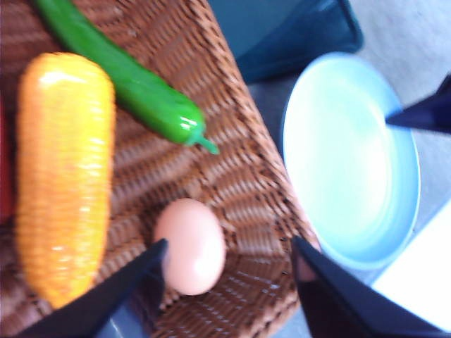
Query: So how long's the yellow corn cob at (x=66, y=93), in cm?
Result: Around 13.3 centimeters
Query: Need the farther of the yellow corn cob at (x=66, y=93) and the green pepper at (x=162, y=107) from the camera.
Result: The green pepper
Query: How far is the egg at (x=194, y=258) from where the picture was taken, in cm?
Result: Around 19.0 centimeters
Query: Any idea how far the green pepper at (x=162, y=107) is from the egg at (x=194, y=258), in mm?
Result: Around 99 millimeters
